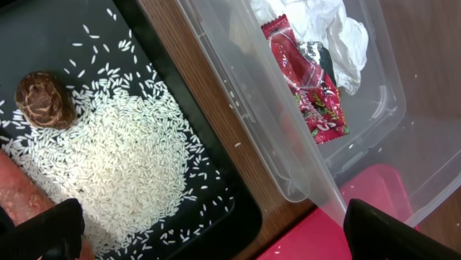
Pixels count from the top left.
How much does the wrist need to advance for the fingertips to be even with the red wrapper? Reply in plain English. -> Looks like 15.3 cm.
How much does the wrist need to advance for the fingertips to be even with the carrot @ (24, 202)? Reply in plain English. -> Looks like 7.5 cm.
Need the left-right offset of the carrot wrt the fingertips. Reply in plain English. -> About 13.8 cm left, I think.
